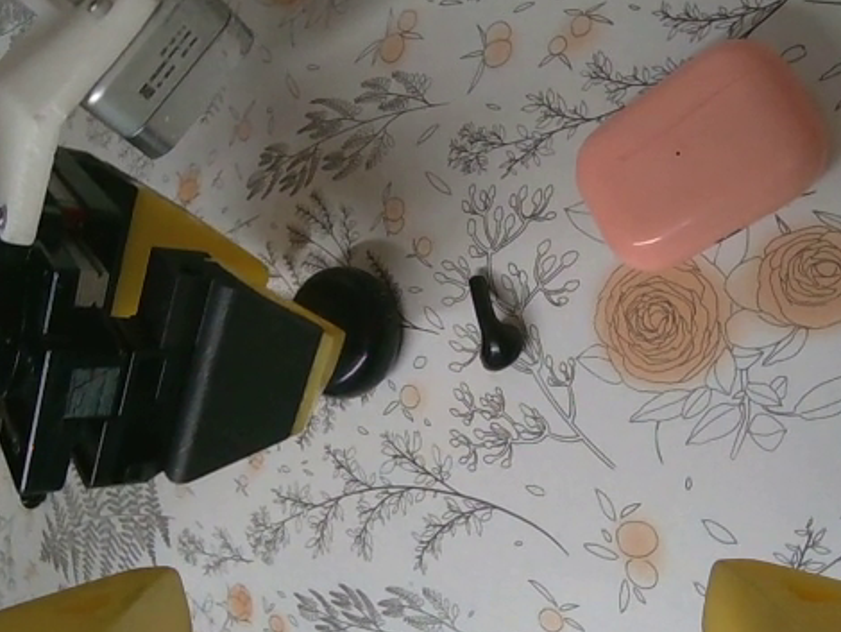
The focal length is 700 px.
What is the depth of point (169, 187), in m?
0.35
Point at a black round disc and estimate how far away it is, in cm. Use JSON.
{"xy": [353, 332], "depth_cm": 24.7}
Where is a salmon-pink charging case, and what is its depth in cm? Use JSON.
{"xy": [702, 151], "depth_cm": 17.3}
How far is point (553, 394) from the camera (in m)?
0.22
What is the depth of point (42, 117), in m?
0.15
